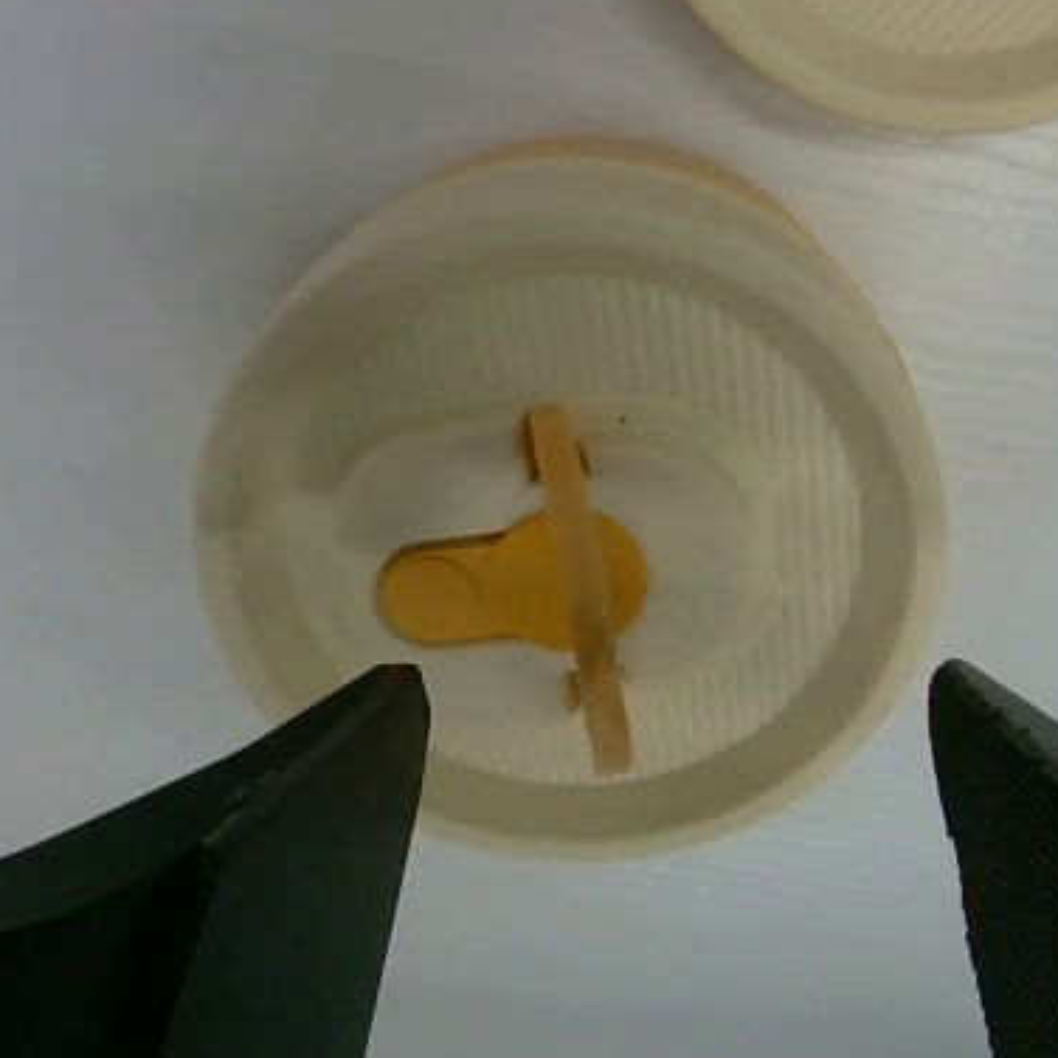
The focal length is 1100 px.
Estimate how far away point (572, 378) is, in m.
0.157
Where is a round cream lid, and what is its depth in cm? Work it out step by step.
Pixel: (586, 353)
Opposite edges: (287, 300), (888, 707)
Apparent size = √((888 − 287)² + (707 − 300)²) = 726 px
Physical size ≈ 11.2 cm
Depth = focal length × physical size ÷ apparent size = 1100 × 11.2 ÷ 726 = 17.0 cm
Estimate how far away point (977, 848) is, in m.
0.126
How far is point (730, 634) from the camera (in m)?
0.176
